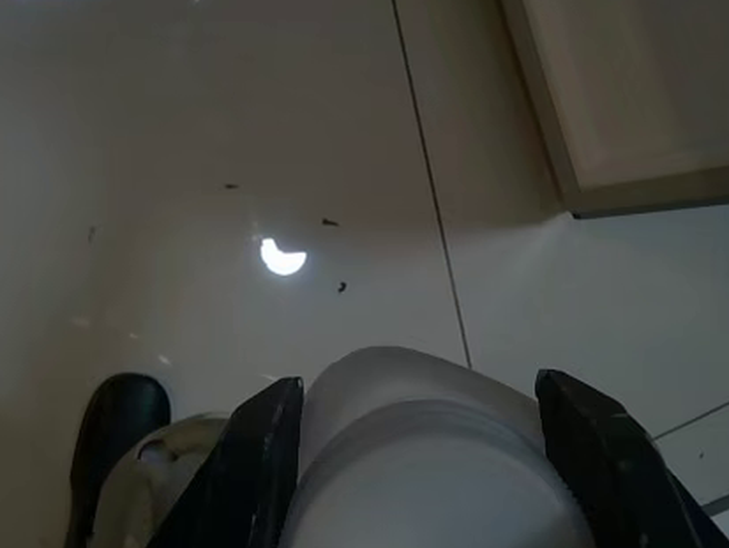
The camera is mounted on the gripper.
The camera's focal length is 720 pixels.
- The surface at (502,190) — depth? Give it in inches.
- About 30.7 inches.
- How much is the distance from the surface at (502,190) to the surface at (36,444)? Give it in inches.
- About 20.3 inches.
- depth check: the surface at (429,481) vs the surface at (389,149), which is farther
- The surface at (389,149).
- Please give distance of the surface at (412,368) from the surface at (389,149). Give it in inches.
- About 24.9 inches.
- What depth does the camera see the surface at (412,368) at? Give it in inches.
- About 4.1 inches.
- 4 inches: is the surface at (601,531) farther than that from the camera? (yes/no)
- No.
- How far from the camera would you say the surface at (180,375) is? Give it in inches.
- About 24.9 inches.
